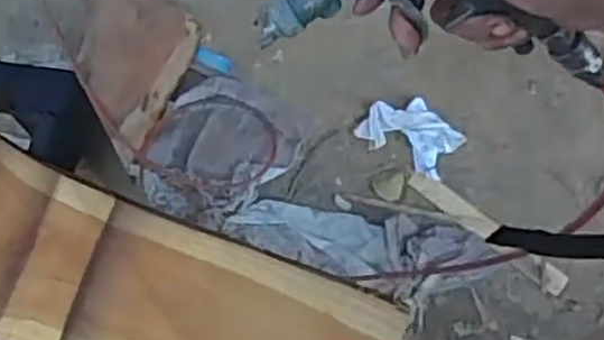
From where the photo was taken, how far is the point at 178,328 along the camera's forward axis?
23.35 inches

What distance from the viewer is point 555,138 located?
151.0cm

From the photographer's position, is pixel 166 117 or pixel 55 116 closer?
pixel 55 116

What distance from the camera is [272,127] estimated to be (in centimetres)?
153.0

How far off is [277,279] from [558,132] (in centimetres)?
102.5

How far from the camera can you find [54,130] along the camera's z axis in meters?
0.682

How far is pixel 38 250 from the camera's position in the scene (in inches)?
24.05

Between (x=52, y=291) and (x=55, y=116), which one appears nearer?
(x=52, y=291)

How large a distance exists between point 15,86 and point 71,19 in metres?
0.971

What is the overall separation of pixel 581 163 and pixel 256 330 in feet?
3.466

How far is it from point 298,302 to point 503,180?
974mm

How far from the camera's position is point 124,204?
2.061ft

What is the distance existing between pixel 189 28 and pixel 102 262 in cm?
99.8

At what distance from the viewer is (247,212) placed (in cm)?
145.7

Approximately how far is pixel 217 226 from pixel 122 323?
0.854 metres

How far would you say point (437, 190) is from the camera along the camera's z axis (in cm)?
149.5

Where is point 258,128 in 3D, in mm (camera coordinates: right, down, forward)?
(-86, -80, 1524)

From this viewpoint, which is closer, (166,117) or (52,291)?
(52,291)

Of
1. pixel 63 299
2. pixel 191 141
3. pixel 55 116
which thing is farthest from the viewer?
pixel 191 141

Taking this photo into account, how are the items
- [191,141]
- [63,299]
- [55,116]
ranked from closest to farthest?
[63,299]
[55,116]
[191,141]

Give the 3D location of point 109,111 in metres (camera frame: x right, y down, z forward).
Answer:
(-0.365, -0.110, 1.456)

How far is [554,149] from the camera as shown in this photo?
4.956ft

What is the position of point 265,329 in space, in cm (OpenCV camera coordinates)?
(-2.9, 12.0, 60.0)
